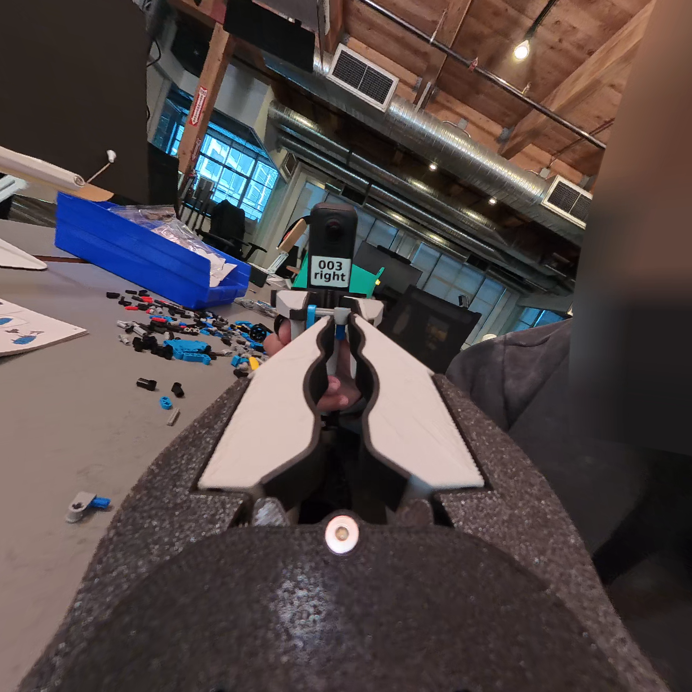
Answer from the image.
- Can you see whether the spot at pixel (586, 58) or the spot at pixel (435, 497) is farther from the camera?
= spot at pixel (586, 58)
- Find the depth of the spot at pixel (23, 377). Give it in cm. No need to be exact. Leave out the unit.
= 23
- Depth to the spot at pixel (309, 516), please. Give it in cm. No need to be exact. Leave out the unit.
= 23
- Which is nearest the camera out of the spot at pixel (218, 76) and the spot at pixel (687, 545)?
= spot at pixel (687, 545)
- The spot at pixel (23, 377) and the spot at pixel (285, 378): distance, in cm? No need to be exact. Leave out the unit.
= 27
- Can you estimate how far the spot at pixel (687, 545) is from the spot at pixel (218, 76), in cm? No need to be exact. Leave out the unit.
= 534
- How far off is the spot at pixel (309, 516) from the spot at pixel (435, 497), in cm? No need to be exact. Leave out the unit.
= 20
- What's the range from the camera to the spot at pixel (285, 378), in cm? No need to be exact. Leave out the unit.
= 9
